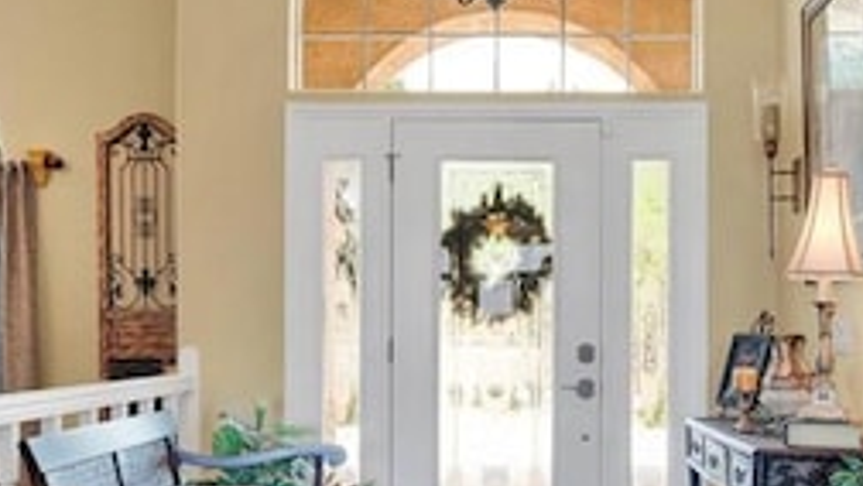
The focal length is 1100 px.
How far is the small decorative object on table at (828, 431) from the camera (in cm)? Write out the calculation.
Opposite edges: (784, 430), (861, 434)
Real size ≈ 23.1 cm
Size in the image = √((861 − 784)² + (434 − 430)²) = 77 px
Distance from the camera = focal length × real size / size in the image = 1100 × 23.1 / 77 = 330.0 cm
